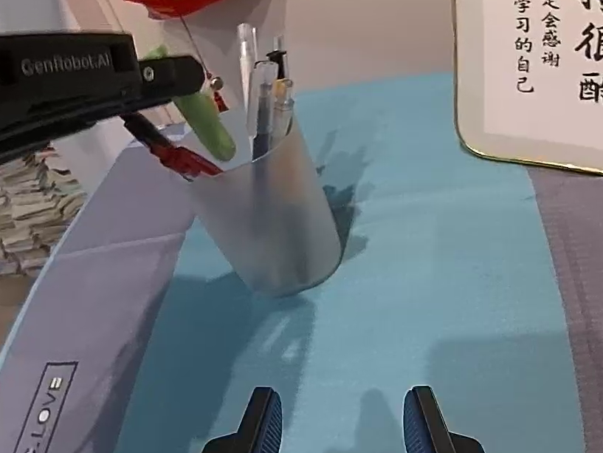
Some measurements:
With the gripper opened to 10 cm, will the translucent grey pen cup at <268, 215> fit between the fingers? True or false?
True
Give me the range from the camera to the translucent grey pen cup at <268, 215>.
22.5 cm
